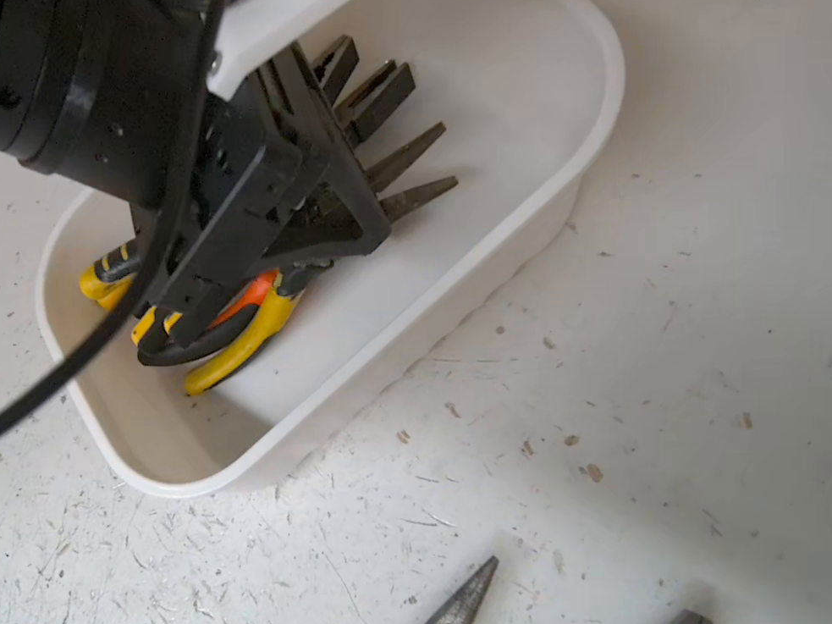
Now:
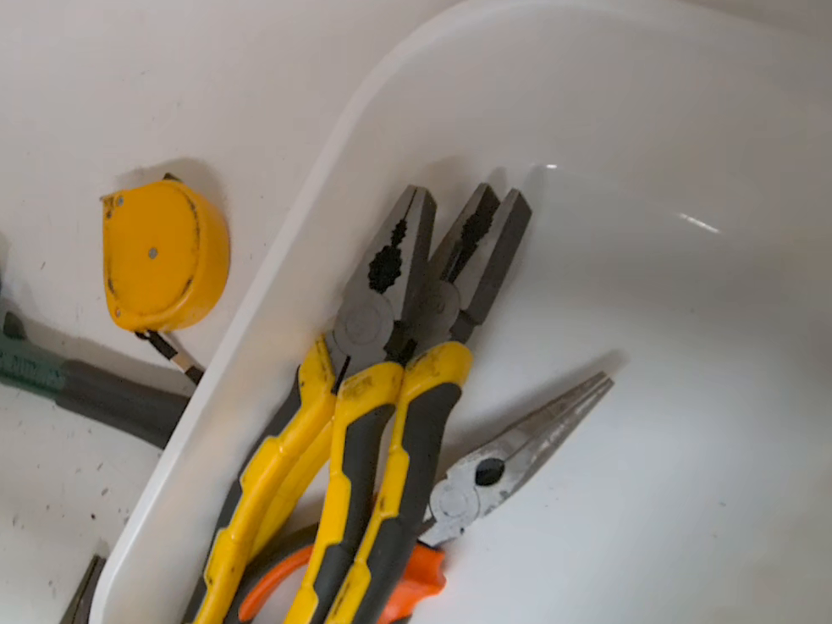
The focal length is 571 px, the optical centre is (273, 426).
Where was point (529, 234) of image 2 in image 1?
[400, 120]
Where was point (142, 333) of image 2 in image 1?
hidden
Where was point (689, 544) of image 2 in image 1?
[406, 317]
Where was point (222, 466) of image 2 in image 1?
hidden
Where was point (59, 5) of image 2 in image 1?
out of view
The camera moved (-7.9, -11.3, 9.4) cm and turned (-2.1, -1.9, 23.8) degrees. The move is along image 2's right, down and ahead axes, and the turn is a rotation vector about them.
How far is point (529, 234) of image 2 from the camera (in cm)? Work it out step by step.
In image 1: (400, 120)
Lens distortion: small, but non-square pixels can throw off triangulation
Estimated depth ≈ 19.4 cm
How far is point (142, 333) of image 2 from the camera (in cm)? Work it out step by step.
In image 1: hidden, so can't triangulate
Estimated depth ≈ 25.7 cm
